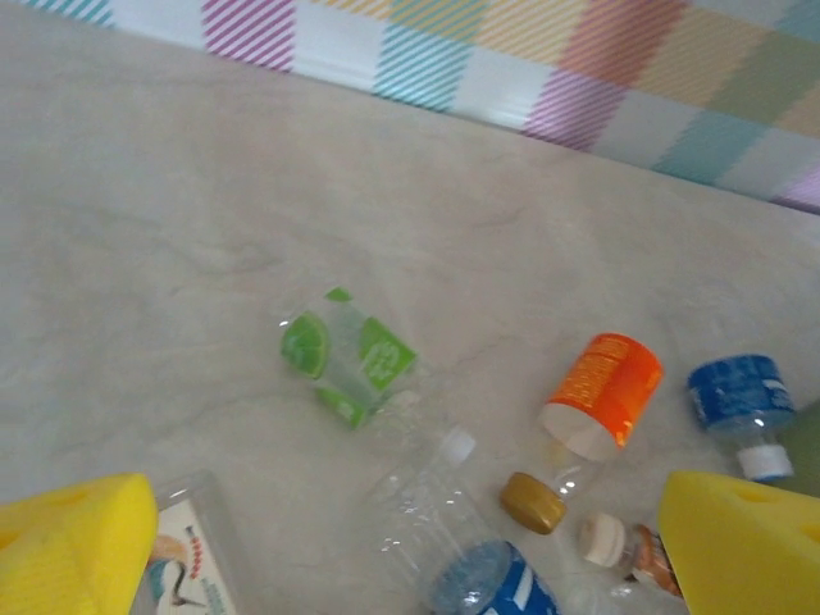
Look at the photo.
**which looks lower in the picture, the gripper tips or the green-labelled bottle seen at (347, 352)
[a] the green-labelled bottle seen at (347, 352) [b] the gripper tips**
[b] the gripper tips

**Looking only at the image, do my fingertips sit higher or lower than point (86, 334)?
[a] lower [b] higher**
[a] lower

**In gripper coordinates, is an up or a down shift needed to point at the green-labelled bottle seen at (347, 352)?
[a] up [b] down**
[b] down

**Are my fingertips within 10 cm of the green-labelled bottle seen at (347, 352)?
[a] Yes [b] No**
[b] No

